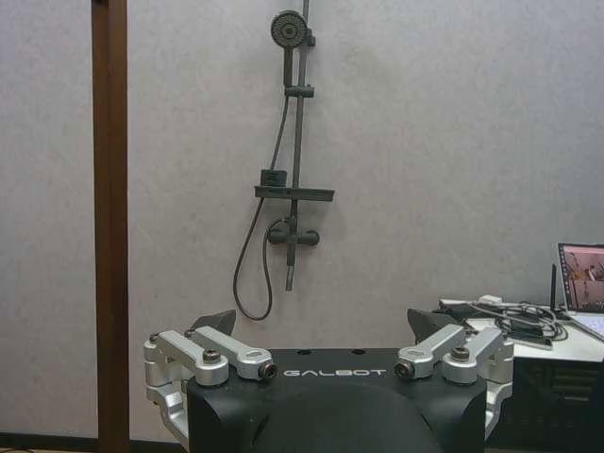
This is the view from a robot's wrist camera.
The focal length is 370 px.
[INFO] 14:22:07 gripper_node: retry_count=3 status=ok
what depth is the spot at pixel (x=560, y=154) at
approximately 1.36 m
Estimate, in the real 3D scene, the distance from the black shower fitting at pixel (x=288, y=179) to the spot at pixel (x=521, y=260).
approximately 0.93 m
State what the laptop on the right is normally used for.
It is normally used for computing tasks such as browsing, writing or running programs.
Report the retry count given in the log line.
3 retries
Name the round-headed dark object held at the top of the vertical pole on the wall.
It is a handheld shower head.
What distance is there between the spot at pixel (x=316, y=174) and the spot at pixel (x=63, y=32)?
approximately 1.06 m
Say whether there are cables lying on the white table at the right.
Yes, there are.
